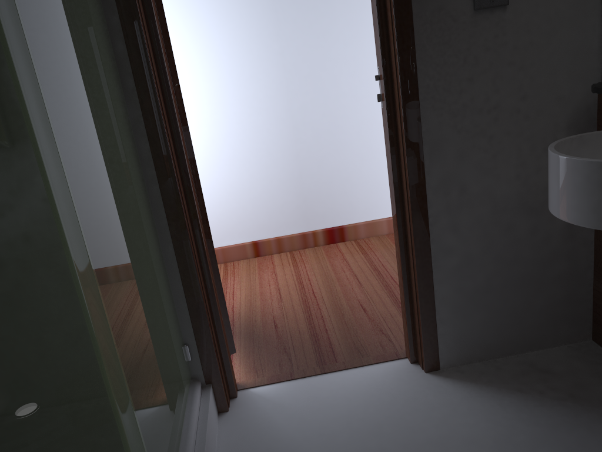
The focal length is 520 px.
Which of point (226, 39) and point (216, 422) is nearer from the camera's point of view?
point (216, 422)

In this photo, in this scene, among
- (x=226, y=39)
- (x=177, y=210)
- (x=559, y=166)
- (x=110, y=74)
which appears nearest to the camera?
(x=559, y=166)

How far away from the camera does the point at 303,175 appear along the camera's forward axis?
332cm

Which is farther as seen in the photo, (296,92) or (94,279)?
(296,92)

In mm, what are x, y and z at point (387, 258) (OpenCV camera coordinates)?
(510, 190, 3085)

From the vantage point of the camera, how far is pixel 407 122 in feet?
5.54

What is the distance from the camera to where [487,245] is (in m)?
1.85

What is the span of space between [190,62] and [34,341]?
2.39 meters

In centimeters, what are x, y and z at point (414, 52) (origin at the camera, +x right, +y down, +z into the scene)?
(36, -54, 163)

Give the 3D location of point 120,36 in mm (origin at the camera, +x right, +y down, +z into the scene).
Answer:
(-529, -553, 1525)

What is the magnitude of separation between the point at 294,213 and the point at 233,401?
1.61 m

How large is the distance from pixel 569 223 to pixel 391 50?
887 millimetres

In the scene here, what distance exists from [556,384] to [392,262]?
1.30 m

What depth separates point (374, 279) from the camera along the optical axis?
9.25 feet

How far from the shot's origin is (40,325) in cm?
97

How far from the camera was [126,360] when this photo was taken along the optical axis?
1150 millimetres

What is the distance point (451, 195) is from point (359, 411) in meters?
0.81

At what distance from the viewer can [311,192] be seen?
336cm

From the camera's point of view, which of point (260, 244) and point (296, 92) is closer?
point (296, 92)

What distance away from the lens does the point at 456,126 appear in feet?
5.61

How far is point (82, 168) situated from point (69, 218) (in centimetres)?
20

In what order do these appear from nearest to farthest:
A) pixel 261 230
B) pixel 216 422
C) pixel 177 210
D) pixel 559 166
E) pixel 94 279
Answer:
pixel 94 279 → pixel 559 166 → pixel 177 210 → pixel 216 422 → pixel 261 230

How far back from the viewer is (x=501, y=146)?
1749 mm
